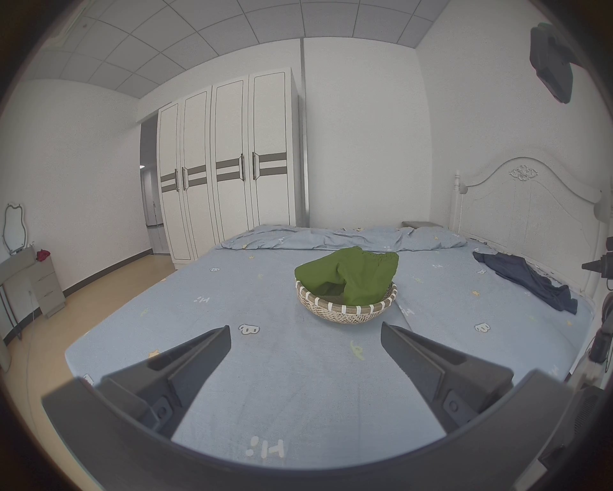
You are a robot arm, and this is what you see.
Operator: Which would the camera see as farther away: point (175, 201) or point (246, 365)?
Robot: point (175, 201)
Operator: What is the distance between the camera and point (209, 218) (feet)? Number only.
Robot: 5.0
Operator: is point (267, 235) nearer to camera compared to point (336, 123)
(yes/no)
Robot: yes
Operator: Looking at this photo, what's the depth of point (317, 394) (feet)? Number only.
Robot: 0.7
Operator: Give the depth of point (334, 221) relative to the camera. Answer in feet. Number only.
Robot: 6.3
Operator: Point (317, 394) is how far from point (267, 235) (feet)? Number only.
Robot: 3.1
